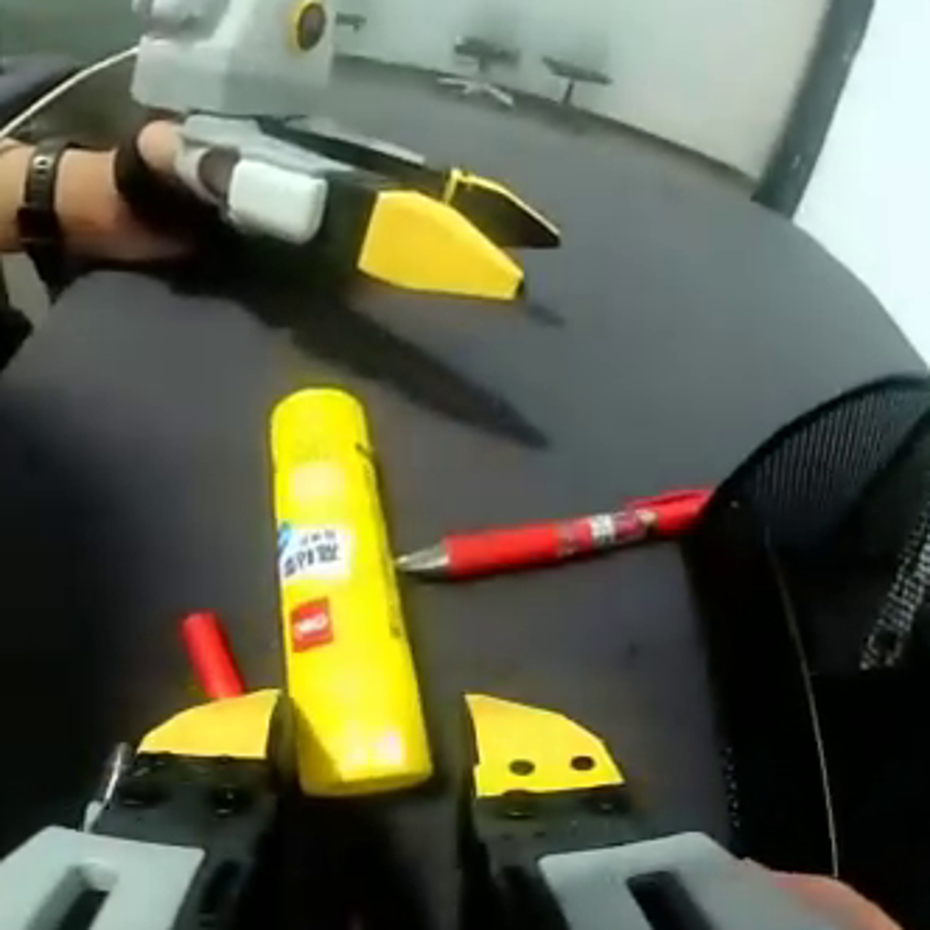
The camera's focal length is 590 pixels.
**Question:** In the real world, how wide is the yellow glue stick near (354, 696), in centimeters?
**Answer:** 2.7 cm, roughly.

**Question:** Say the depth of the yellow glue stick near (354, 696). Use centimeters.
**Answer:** Around 11.6 cm.

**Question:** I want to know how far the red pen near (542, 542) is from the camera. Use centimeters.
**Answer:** 17.5 cm from the camera.

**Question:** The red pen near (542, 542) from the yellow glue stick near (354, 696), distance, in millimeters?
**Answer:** 83 mm or so.

